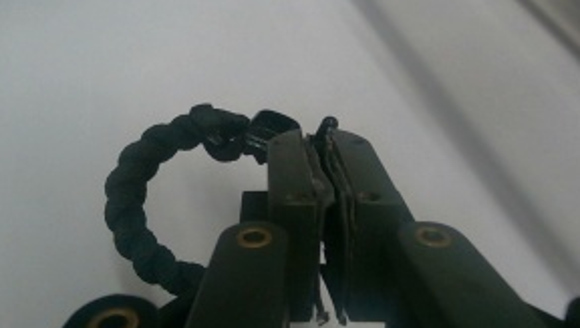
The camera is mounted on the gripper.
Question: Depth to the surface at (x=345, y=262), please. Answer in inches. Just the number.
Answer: 3.1

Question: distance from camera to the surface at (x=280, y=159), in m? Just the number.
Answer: 0.093

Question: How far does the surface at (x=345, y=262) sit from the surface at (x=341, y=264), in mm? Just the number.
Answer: 2

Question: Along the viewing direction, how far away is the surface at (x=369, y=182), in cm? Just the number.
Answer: 8.3

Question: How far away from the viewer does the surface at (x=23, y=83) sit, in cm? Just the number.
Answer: 18.2

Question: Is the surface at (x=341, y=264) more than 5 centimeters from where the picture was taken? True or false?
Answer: True

